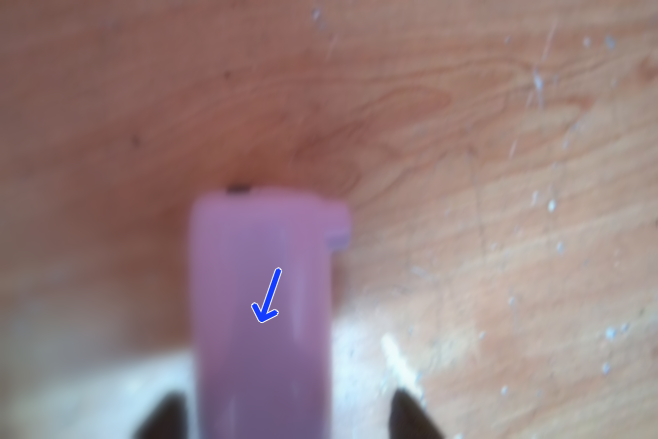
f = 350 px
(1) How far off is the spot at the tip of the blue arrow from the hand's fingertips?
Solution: Around 31 mm to the spot at the tip of the blue arrow.
